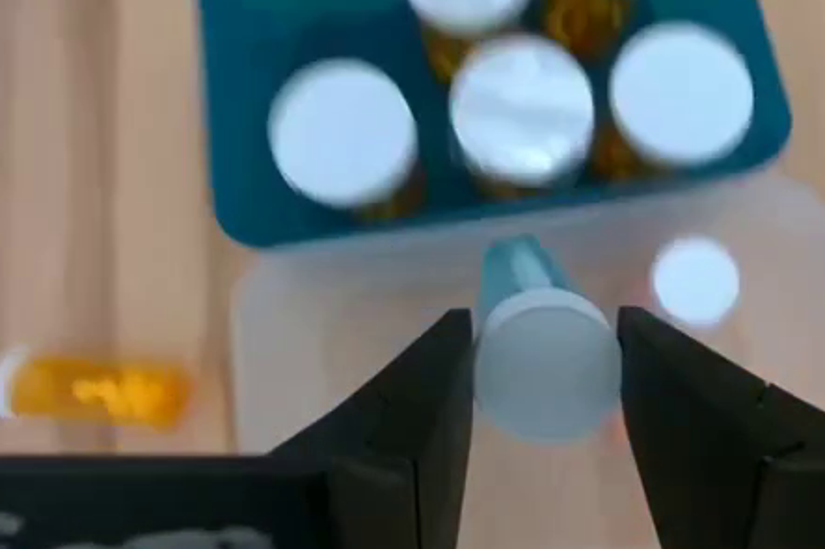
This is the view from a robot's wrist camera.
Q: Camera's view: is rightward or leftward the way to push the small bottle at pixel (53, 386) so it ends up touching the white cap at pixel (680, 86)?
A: rightward
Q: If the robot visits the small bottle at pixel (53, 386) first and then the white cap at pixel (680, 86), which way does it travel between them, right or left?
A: right
